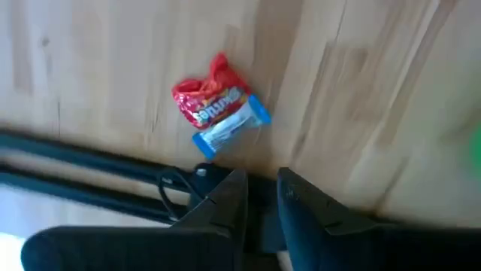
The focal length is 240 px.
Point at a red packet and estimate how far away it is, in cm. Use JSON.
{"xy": [207, 102], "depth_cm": 25.1}
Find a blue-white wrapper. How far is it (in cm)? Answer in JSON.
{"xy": [229, 131], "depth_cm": 26.2}
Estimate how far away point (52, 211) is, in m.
0.329
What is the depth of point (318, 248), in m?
0.063
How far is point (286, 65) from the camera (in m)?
0.254
